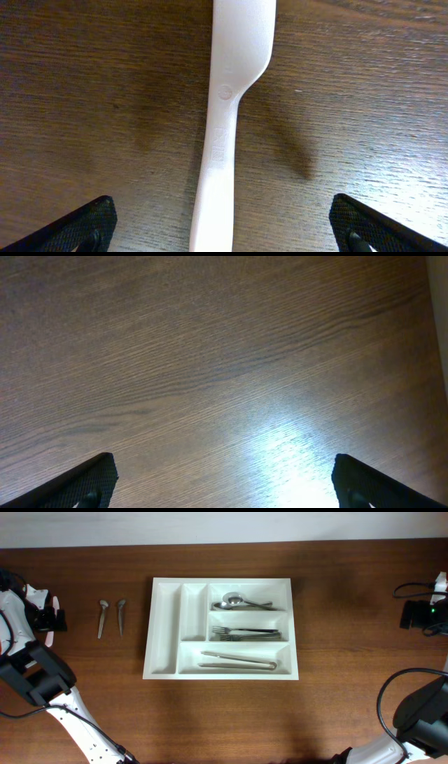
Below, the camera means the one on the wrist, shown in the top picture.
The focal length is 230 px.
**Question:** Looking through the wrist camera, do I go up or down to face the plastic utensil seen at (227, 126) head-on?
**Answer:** Up

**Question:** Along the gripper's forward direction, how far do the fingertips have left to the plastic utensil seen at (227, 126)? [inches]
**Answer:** Approximately 0.5 inches

